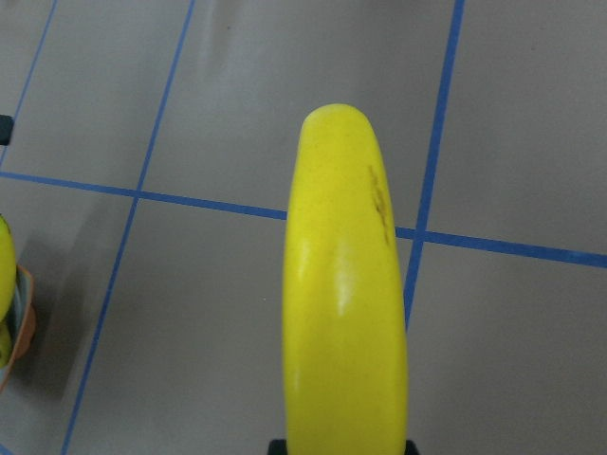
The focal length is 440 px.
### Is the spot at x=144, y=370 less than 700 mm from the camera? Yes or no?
Yes.

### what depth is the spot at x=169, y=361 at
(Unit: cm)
Approx. 51.6 cm.

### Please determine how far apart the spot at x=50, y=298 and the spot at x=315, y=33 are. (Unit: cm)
Approx. 53.4 cm.

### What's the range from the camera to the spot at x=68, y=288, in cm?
Approx. 63.7 cm.

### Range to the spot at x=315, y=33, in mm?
Approx. 526 mm.

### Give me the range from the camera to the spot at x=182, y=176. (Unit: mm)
Approx. 578 mm.

